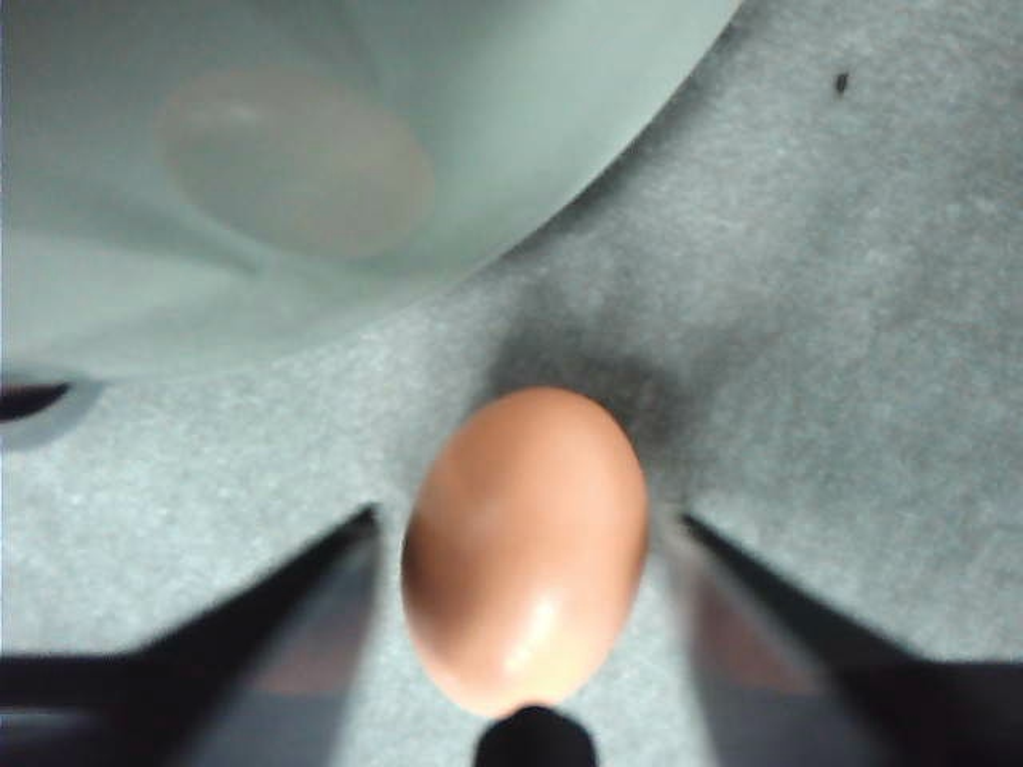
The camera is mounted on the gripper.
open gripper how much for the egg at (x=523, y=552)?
about 4.0 centimeters
